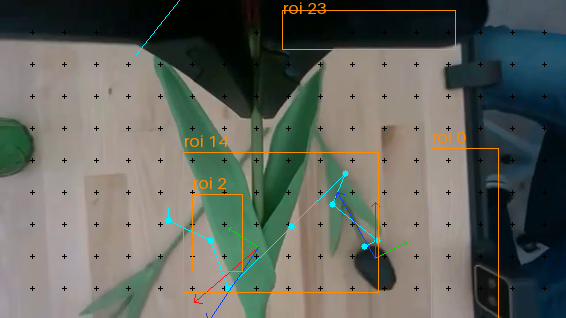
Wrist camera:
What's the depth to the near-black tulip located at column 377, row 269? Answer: 11.0 in
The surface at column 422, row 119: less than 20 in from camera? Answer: yes
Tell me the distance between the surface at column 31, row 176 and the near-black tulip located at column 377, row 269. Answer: 15.1 in
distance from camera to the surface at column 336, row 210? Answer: 11.8 in
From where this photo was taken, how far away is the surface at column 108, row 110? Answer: 12.2 in
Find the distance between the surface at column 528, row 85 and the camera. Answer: 17.6 in
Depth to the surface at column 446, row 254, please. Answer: 11.9 in
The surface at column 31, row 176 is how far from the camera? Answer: 12.3 in
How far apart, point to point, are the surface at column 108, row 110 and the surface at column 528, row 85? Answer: 23.6 in
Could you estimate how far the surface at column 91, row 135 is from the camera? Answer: 12.3 in
